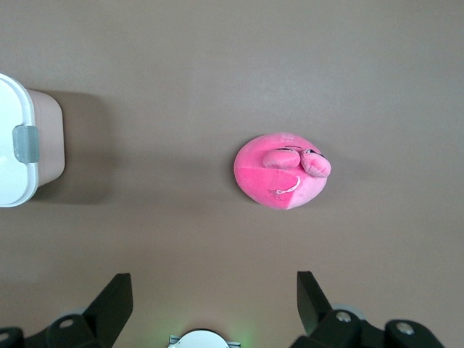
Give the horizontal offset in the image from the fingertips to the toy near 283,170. right 4 in
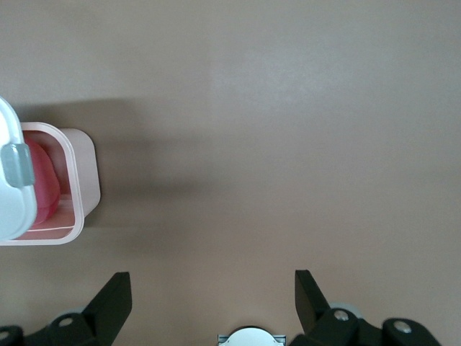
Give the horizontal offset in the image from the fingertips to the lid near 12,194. left 13 in
